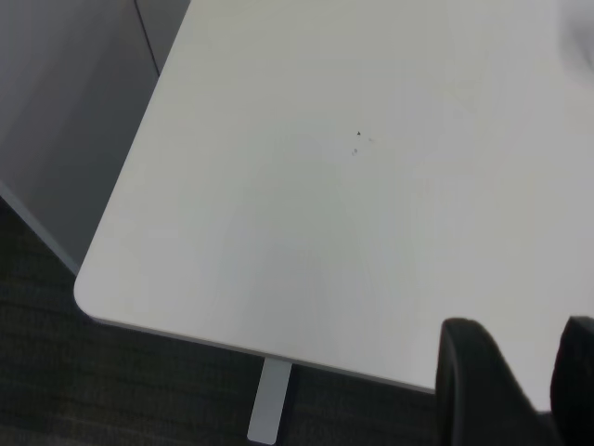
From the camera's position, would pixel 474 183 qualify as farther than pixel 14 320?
No

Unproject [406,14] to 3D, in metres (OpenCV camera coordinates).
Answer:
(0.114, -0.240, 0.638)

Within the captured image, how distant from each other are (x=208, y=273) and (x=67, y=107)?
50.9 centimetres

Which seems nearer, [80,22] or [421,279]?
[421,279]

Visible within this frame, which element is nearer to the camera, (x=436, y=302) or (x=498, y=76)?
(x=436, y=302)

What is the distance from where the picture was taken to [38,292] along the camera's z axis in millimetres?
1527

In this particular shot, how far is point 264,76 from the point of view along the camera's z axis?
1.989 ft

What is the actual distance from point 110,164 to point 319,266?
0.661 meters

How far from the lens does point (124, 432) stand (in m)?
1.362

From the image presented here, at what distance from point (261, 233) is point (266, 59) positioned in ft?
0.685

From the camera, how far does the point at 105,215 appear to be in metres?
0.540

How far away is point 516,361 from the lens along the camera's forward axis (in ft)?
1.541

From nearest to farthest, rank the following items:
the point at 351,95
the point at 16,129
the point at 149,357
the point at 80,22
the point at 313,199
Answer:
the point at 313,199 < the point at 351,95 < the point at 16,129 < the point at 80,22 < the point at 149,357

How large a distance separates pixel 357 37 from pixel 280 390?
0.970 meters

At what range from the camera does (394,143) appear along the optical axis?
1.857 feet

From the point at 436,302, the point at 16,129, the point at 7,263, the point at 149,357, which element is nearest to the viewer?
the point at 436,302

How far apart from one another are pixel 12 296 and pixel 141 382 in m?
0.434

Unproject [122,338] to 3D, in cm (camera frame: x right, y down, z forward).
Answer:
(-46.4, 27.9, 146.6)

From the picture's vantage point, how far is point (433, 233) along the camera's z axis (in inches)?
20.57

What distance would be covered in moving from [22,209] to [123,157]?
271 millimetres

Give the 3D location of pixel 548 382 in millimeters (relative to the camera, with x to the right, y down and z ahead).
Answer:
(196, 122, 459)

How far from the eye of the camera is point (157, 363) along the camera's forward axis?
1433 mm

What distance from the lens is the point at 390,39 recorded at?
62.3 cm
